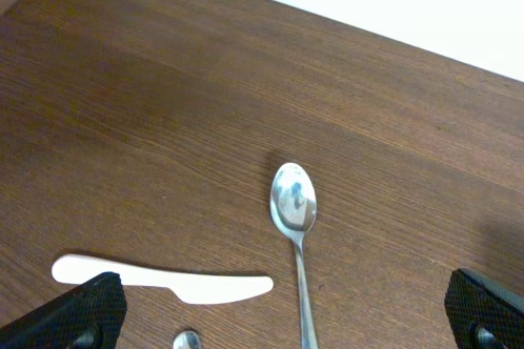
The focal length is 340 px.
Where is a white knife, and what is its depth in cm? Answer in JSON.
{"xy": [201, 289], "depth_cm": 27.6}
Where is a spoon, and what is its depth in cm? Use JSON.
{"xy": [293, 192], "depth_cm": 29.6}
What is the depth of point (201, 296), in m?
0.274
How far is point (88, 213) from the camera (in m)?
0.300
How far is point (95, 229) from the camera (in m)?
0.294
